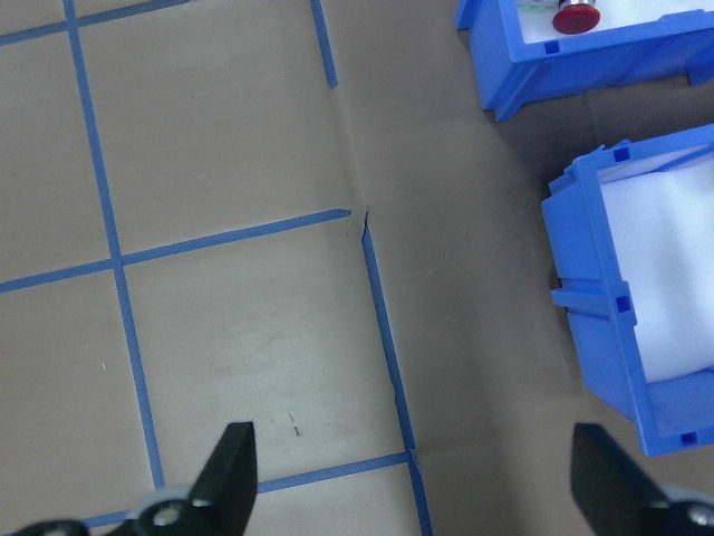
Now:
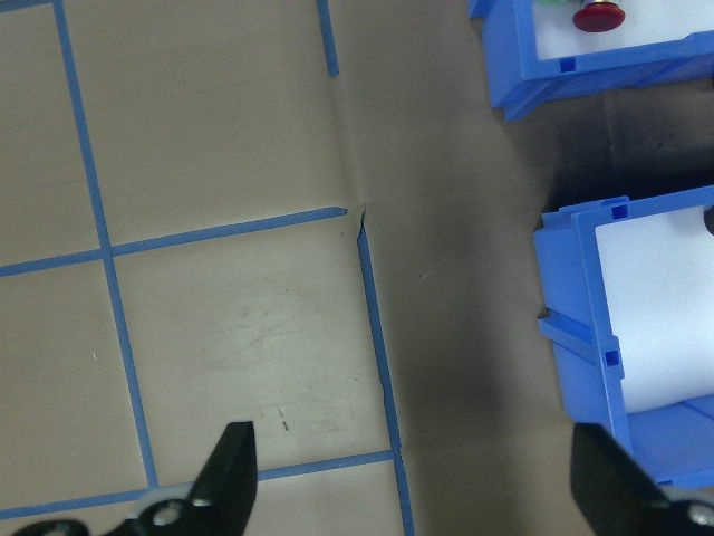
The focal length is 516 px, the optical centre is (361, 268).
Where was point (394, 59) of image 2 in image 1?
[390, 70]
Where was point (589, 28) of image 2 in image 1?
[568, 30]
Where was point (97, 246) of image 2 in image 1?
[108, 256]
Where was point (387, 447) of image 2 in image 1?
[401, 448]
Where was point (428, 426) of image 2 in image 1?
[441, 424]
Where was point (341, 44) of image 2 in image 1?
[340, 58]
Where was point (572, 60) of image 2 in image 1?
[556, 43]
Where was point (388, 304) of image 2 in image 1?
[395, 301]
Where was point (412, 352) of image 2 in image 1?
[421, 349]
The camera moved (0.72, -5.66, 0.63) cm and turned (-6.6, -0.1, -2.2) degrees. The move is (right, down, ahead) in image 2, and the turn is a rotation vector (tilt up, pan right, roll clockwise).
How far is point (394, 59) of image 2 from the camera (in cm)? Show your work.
Match in image 1: (390, 70)
Lens distortion: small
Corrected for the turn = (390, 70) rotated by (6.6, 0.1, 2.2) degrees = (402, 0)
Parallax in y = 0 - 59 = -59 px
Pixels from centre = 0 - 268 = -268 px
Depth = (focal length * move down - pixels from centre * move ahead) / parallax = (516 * (-5.66) - (-268) * 0.63) / (-59) = (-2920.56 - (-168.84)) / (-59) = -2751.72 / (-59) = 46.6 cm
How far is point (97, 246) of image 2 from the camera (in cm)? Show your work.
Match in image 1: (108, 256)
Lens distortion: small
Corrected for the turn = (108, 256) rotated by (6.6, 0.1, 2.2) degrees = (108, 186)
Parallax in y = 186 - 246 = -60 px
Pixels from centre = 186 - 268 = -82 px
Depth = (focal length * move down - pixels from centre * move ahead) / parallax = (516 * (-5.66) - (-82) * 0.63) / (-60) = (-2920.56 - (-51.66)) / (-60) = -2868.9 / (-60) = 47.8 cm
